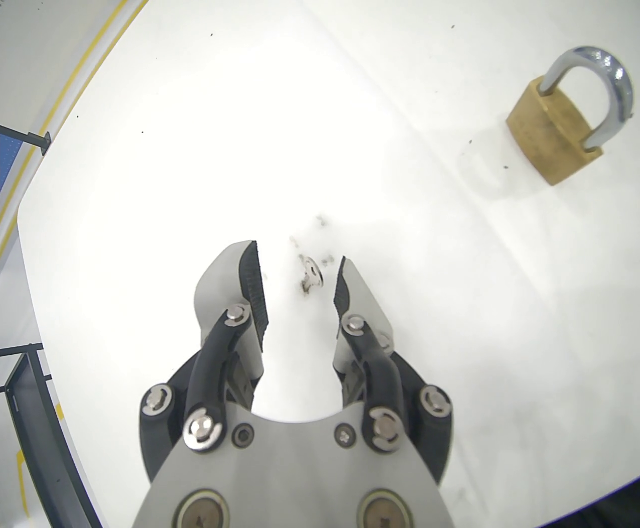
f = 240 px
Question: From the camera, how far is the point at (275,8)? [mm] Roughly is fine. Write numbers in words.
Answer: one hundred ninety-two millimetres

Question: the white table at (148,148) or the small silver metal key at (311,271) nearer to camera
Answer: the small silver metal key

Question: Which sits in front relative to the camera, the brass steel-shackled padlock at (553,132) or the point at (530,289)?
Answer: the brass steel-shackled padlock at (553,132)

